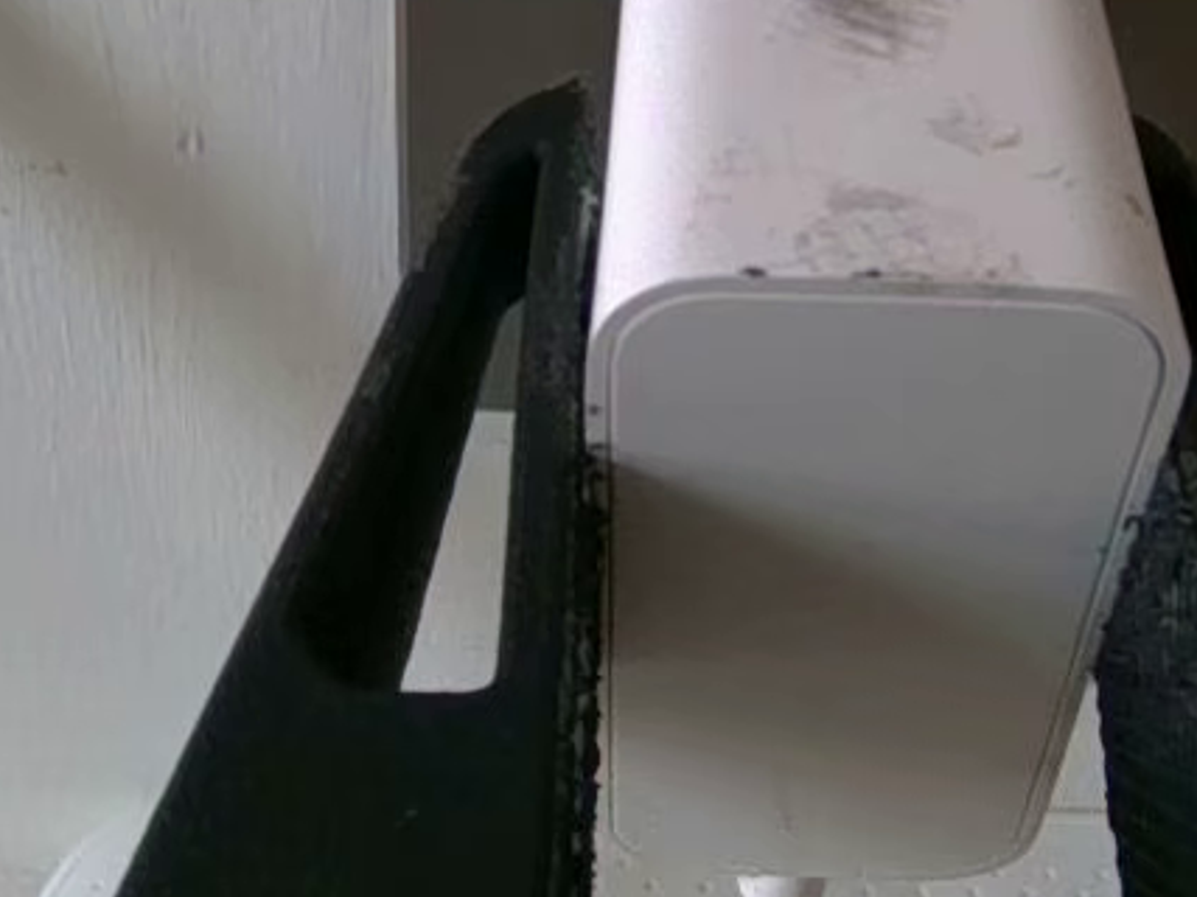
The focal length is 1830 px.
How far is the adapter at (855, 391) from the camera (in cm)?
9.5
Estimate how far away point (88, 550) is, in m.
0.20
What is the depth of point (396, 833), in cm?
7.3
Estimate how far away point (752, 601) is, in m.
0.11
